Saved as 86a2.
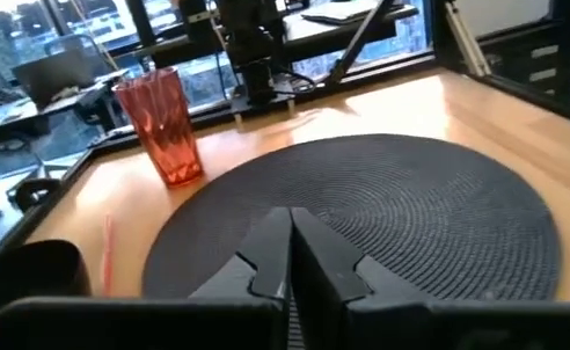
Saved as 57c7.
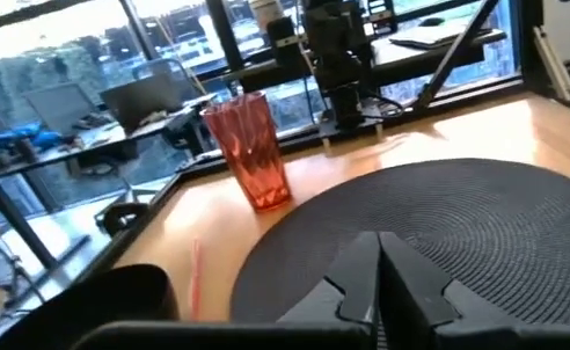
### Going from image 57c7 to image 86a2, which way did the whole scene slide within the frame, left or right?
left

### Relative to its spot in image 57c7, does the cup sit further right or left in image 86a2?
left

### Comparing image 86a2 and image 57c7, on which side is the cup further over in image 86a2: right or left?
left

